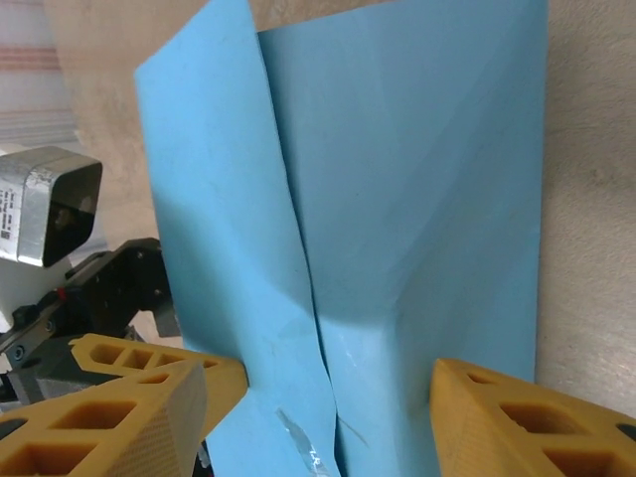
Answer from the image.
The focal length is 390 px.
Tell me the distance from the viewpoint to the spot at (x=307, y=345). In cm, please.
11.0 cm.
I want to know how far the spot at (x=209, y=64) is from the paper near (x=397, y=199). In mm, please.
64 mm.
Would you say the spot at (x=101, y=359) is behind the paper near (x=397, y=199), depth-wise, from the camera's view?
Yes.
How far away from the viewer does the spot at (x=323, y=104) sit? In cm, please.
8.5 cm.
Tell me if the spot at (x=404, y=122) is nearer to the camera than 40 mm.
No.
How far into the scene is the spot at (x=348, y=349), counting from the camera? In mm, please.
98 mm.
